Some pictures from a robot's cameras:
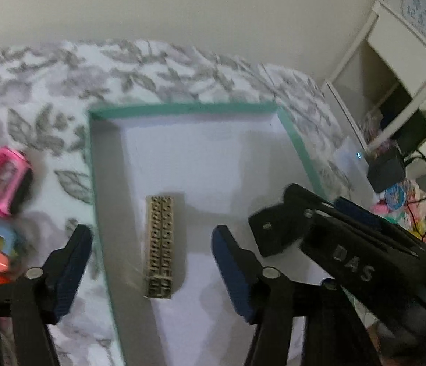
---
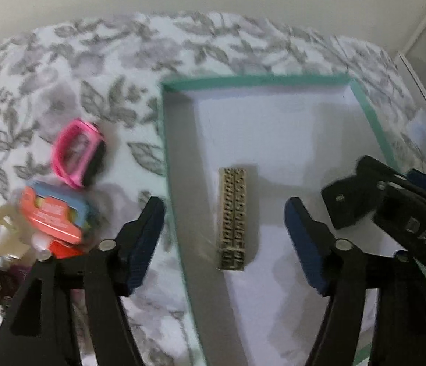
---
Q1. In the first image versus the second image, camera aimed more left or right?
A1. Right

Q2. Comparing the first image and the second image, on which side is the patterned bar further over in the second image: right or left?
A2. Right

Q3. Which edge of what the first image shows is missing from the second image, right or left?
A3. Right

